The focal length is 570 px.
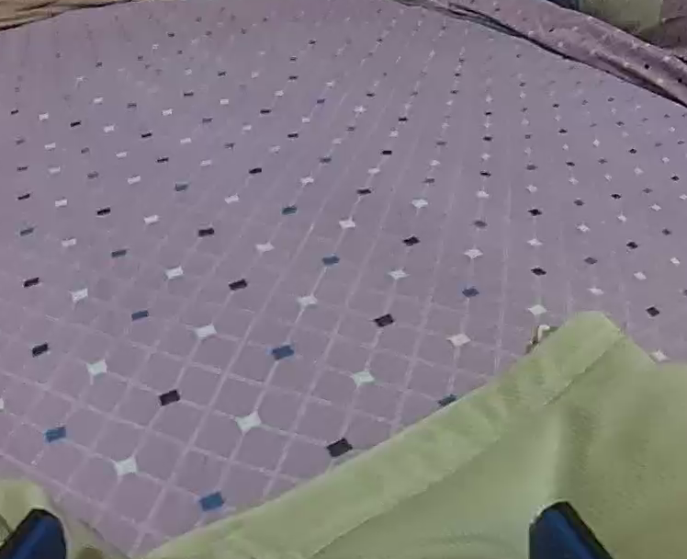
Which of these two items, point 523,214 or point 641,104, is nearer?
point 523,214

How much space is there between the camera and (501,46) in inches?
29.12

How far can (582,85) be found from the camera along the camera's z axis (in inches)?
25.01

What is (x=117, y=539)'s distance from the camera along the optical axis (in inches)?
6.55

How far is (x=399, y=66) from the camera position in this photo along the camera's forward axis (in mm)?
608

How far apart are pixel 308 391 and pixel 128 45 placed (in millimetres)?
615

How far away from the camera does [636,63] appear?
26.67 inches

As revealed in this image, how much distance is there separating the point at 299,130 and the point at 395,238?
0.531 feet

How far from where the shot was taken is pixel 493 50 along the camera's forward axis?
715 millimetres

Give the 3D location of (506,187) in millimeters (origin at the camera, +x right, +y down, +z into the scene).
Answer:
(115, -67, 389)

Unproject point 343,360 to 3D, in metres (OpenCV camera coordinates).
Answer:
(0.000, 0.034, 0.240)

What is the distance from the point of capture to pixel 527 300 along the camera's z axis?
0.287 metres

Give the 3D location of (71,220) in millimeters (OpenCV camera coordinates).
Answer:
(-164, -40, 318)

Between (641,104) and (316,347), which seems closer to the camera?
(316,347)

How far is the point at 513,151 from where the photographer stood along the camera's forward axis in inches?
17.54

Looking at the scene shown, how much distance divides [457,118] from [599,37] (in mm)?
421

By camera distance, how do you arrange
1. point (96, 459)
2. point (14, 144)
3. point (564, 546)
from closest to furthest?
point (564, 546) < point (96, 459) < point (14, 144)

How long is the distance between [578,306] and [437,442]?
0.157 metres

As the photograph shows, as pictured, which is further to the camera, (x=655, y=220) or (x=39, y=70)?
(x=39, y=70)

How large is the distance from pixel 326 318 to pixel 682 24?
73.4 cm

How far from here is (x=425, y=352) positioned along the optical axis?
24.9 centimetres

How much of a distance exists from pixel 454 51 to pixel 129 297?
0.581 metres

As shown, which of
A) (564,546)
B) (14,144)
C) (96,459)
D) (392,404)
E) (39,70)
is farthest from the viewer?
(39,70)
